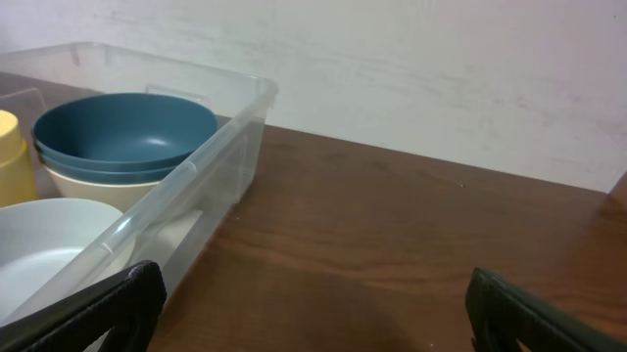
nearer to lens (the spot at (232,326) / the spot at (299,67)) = The spot at (232,326)
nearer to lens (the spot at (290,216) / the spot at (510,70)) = The spot at (290,216)
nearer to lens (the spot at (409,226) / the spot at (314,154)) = The spot at (409,226)
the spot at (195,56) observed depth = 571mm
